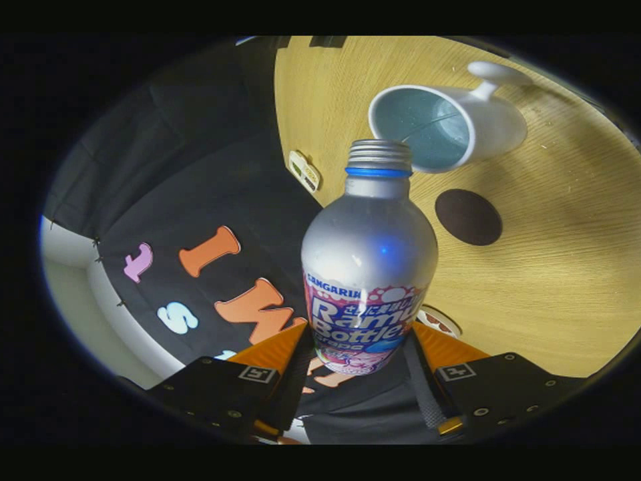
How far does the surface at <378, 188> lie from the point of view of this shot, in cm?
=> The surface at <378, 188> sits about 7.8 cm away.
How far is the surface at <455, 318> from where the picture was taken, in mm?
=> It's roughly 343 mm from the lens.
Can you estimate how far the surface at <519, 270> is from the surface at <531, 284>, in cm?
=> Best guess: 2.6 cm.
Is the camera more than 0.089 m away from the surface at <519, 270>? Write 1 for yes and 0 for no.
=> 1
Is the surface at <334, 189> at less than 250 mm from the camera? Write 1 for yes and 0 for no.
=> 0
